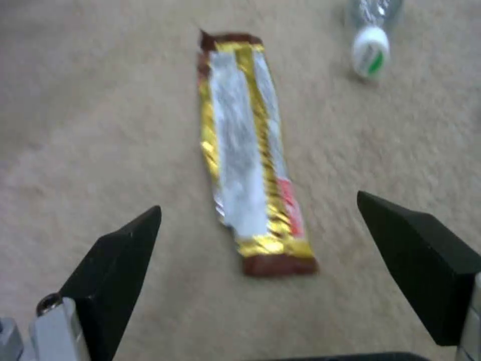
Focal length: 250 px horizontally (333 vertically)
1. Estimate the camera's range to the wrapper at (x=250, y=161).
17.5 centimeters
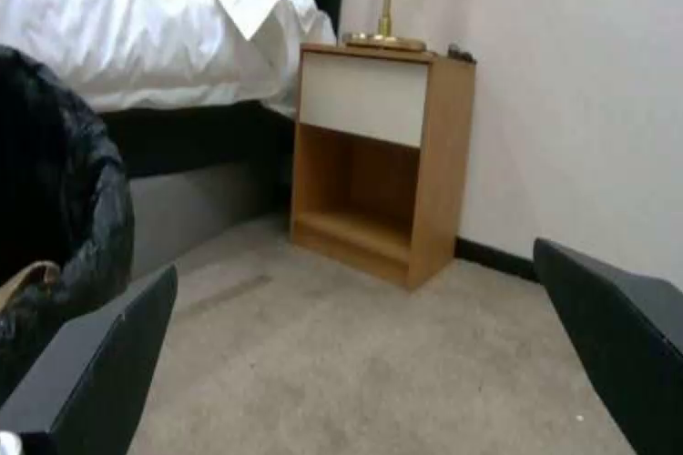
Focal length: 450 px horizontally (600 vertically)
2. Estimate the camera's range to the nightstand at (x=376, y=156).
146.1 centimeters
